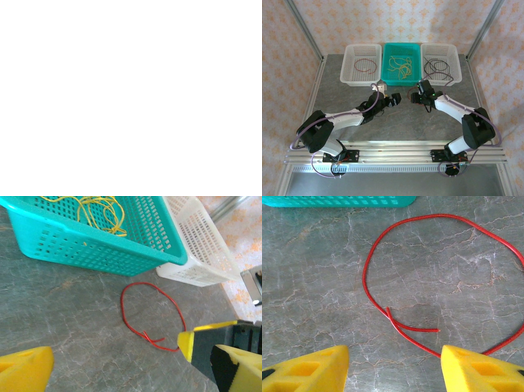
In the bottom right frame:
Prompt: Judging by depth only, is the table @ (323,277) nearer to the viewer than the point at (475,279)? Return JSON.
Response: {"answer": false}

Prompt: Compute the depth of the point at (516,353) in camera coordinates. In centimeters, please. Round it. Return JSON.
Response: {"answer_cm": 14}

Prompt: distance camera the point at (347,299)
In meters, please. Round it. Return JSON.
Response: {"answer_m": 0.18}

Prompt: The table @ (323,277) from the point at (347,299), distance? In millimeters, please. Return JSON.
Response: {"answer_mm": 40}

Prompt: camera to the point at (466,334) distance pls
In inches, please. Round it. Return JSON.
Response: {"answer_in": 6}

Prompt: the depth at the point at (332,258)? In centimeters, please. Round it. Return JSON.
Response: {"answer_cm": 19}

